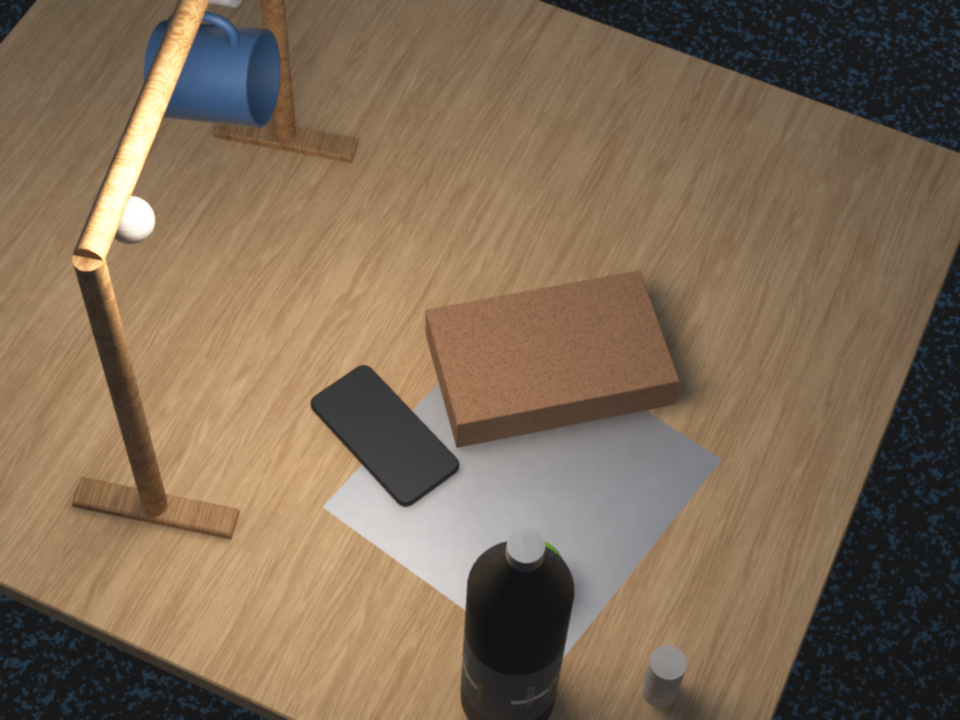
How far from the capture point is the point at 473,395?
1727 millimetres

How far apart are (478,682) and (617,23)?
1.73 meters

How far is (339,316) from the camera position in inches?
72.02

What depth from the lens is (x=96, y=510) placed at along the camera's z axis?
1.69m

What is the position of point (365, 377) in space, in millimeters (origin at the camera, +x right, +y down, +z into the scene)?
(-117, 18, 1780)

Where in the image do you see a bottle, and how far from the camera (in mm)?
[515, 630], 1387 mm

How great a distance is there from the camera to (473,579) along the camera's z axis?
4.614 feet

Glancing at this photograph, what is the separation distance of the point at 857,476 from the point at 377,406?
0.49 meters

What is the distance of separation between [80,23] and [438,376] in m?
0.65

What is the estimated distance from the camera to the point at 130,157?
138.3 cm

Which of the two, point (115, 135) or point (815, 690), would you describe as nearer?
point (115, 135)

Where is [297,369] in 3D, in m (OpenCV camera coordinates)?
(-0.188, 0.010, 1.793)

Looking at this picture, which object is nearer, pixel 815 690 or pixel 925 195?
pixel 925 195

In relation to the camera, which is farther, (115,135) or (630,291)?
(115,135)

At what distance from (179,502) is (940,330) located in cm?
140.9

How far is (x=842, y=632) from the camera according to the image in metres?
2.39

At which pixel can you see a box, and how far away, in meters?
[550, 358], 1.753 meters

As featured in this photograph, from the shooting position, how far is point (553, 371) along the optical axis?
1.75 m

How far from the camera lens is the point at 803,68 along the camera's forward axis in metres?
2.95
